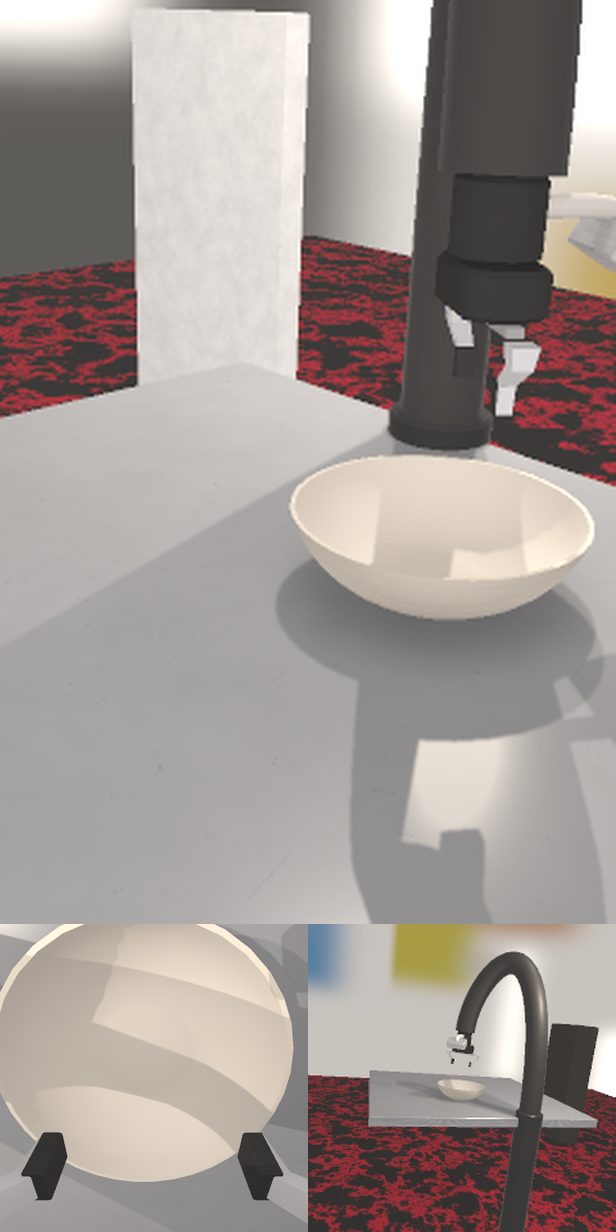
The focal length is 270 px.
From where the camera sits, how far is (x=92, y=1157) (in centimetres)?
21.4

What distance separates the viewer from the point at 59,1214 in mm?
316

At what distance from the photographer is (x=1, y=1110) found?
24.3 cm

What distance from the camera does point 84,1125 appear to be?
22.1 centimetres

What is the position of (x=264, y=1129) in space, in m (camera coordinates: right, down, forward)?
(0.107, 0.050, 0.258)

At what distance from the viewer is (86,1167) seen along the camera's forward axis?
208 mm

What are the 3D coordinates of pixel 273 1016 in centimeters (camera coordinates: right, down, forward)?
(7.0, -3.6, 16.1)

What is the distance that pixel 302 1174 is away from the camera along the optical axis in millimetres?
289

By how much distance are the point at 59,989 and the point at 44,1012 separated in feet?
0.060

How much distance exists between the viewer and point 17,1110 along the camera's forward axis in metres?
0.182

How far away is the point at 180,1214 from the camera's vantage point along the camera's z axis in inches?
12.55

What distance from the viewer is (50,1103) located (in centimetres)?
20.5

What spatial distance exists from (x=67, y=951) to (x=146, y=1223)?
30.8cm

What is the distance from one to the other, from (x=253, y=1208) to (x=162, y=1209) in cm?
11.0

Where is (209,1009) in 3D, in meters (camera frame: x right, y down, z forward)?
(0.039, -0.047, 0.192)
